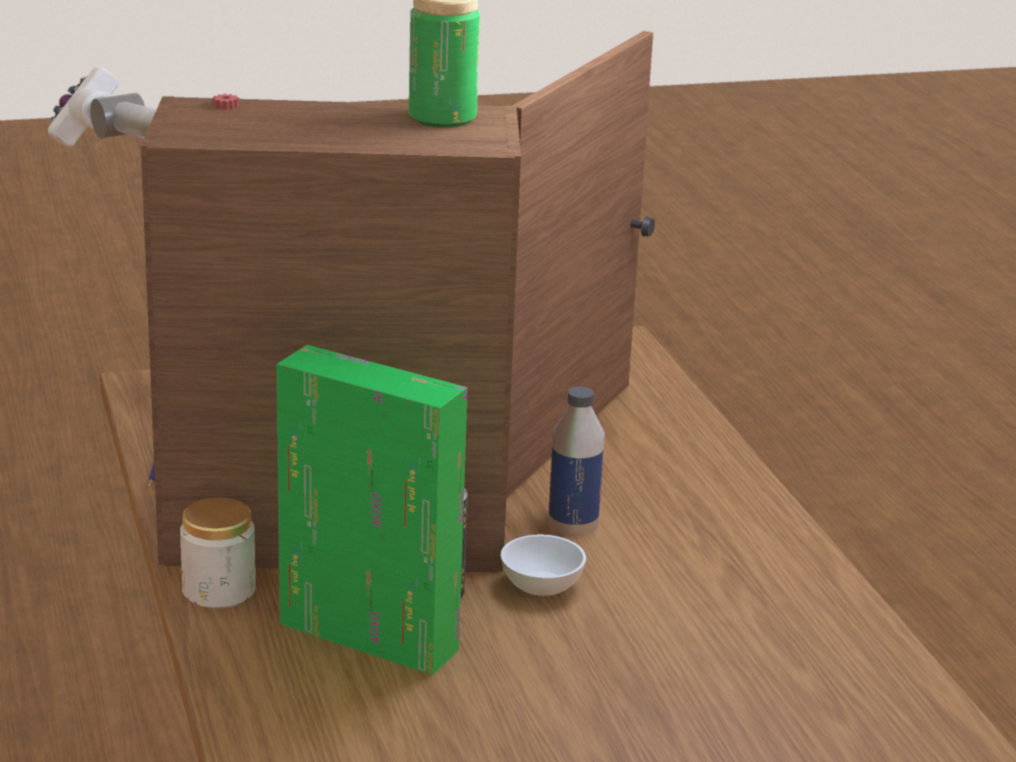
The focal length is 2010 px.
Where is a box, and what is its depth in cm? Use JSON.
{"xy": [371, 506], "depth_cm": 206.3}
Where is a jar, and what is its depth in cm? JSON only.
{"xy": [444, 62], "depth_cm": 213.5}
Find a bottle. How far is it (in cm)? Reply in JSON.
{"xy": [576, 467], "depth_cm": 234.8}
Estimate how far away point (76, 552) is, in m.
4.131
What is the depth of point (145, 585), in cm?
402.4
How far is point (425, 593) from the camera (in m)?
2.071
